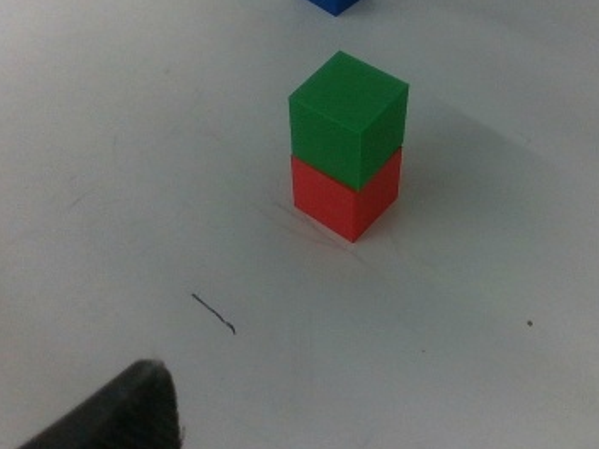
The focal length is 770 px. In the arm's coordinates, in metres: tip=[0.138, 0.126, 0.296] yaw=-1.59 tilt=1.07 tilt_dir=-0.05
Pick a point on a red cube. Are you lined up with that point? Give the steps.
Red cube: at (344, 198)
Going straight down, the gripper lands: below the image
Error right in the image ≈ -0.011 m
Error up in the image ≈ 0.258 m
Image right, in the arm's axes = (cos(yaw), sin(yaw)) = (cos(-1.59), sin(-1.59)) = (-0.019, -1.000)
Image up, in the arm's axes = (-sin(yaw), cos(yaw)) = (1.000, -0.019)
Move = error right × image right + error up × image up = -0.011 × (-0.019, -1.000) + 0.258 × (1.000, -0.019) = (0.258, 0.006) m
Target = tip + move = (0.138, 0.126) + (0.258, 0.006) = (0.396, 0.132) m
Distance to move = √(0.258² + 0.006²) = 0.258 m
Lined up (within 0.02 m)? 0.258 ≥ 0.02, so no
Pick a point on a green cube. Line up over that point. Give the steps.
Green cube: at (347, 116)
Going straight down, the gripper lands: below the image
Error right in the image ≈ -0.012 m
Error up in the image ≈ 0.258 m
Image right, in the arm's axes = (cos(yaw), sin(yaw)) = (cos(-1.59), sin(-1.59)) = (-0.019, -1.000)
Image up, in the arm's axes = (-sin(yaw), cos(yaw)) = (1.000, -0.019)
Move = error right × image right + error up × image up = -0.012 × (-0.019, -1.000) + 0.258 × (1.000, -0.019) = (0.258, 0.007) m
Target = tip + move = (0.138, 0.126) + (0.258, 0.007) = (0.396, 0.133) m
Distance to move = √(0.258² + 0.007²) = 0.258 m
Lined up already (within 0.02 m)? 0.258 ≥ 0.02, so no
